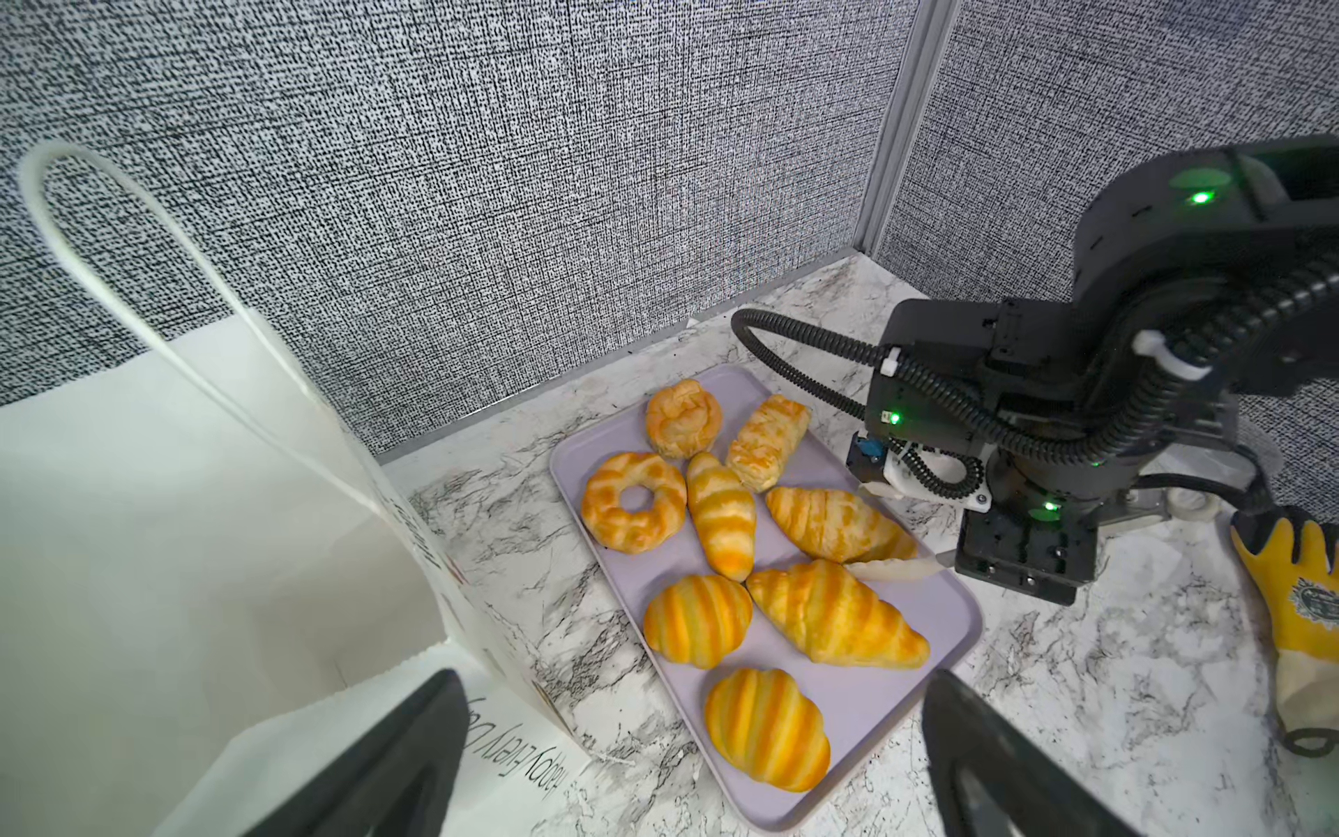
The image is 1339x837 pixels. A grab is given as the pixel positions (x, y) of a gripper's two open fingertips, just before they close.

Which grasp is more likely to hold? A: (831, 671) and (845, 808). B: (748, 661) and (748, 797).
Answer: B

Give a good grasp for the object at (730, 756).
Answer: [[762, 804], [766, 658]]

